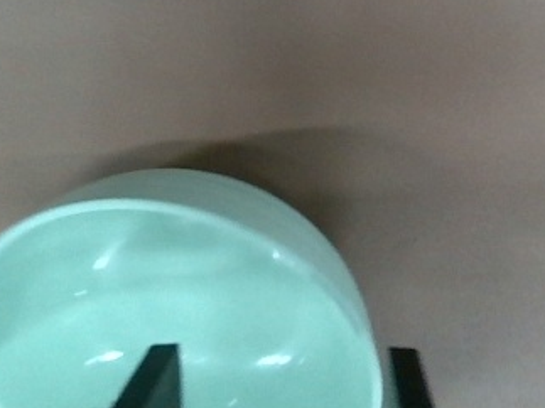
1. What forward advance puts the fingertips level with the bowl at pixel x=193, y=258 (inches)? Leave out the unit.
3.0
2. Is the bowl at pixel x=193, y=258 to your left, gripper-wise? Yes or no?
yes
